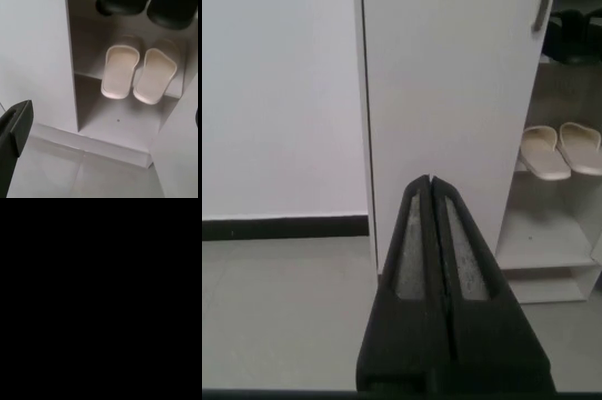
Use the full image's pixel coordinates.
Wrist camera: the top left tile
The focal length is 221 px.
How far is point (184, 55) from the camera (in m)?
0.661
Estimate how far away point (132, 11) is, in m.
0.409
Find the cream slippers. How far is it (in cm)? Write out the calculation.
Location: (118, 72)
Endpoints: (106, 64), (135, 69)
Span in pixels = sqrt((135 - 106)**2 + (69 - 64)**2) = 29 px
Actual span ~ 8.6 cm
Depth = focal length * actual span / span in pixels = 221 * 8.6 / 29 = 65.5 cm
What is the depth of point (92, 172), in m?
0.903
